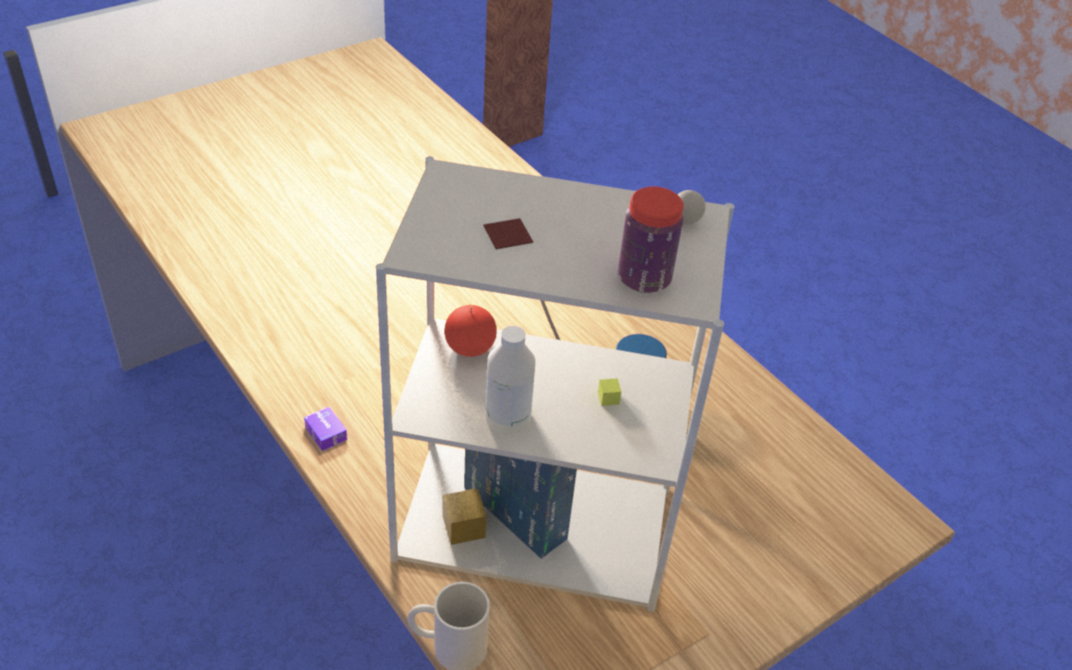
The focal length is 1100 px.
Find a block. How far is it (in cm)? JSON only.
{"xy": [464, 516], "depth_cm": 159.1}
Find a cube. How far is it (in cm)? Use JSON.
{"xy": [609, 392], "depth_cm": 145.0}
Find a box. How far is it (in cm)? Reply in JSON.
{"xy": [325, 428], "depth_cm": 175.1}
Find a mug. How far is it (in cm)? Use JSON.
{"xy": [457, 613], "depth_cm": 150.9}
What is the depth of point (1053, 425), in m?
2.93
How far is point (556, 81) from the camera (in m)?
4.07
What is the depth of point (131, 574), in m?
2.43
